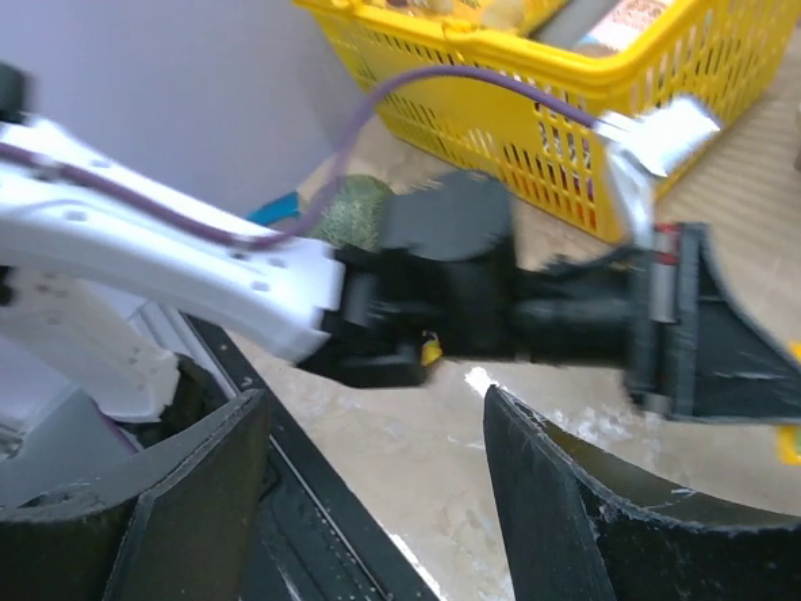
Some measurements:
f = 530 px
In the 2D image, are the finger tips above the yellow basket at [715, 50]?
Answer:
no
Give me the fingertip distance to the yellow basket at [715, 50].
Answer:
17.5 in
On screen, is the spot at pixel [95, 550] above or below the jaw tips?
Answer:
below
